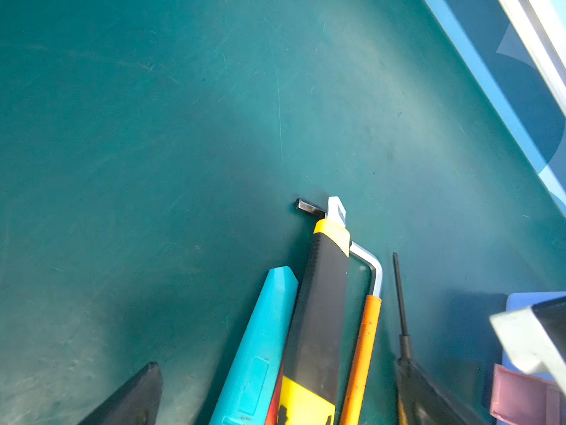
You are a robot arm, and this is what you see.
- What is the depth value of the point at [284, 19] (centimetres)? Tell me briefly.
- It's roughly 21.8 centimeters from the lens.
- Ranking the point at [471, 216] and the point at [106, 318] by distance from the camera, which comes out farther? Tell me briefly.
- Probably the point at [471, 216].
- Tell me the distance from the viewpoint to the point at [200, 121]. Measure in centimetres. Tell me briefly.
- Roughly 16.0 centimeters from the viewpoint.
